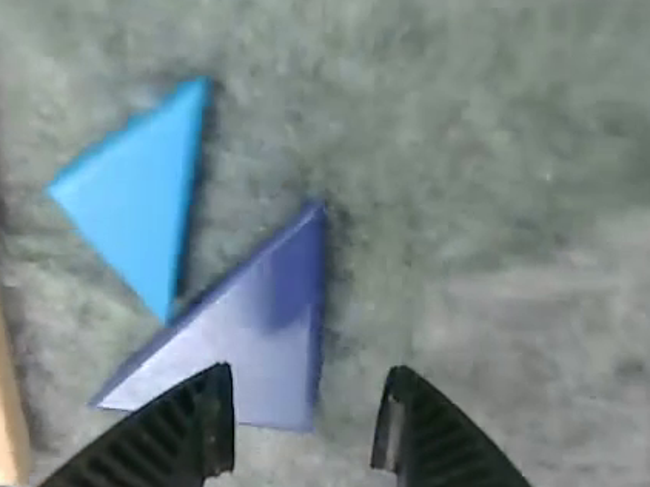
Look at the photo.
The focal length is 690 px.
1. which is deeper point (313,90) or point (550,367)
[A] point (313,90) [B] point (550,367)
[B] point (550,367)
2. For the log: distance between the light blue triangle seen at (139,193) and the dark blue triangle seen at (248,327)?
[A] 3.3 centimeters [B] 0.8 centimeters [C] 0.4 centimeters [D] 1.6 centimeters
[A] 3.3 centimeters
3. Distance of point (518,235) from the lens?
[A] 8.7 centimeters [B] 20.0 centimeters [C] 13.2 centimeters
[C] 13.2 centimeters
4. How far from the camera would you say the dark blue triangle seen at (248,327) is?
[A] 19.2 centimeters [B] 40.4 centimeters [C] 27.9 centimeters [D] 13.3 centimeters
[D] 13.3 centimeters
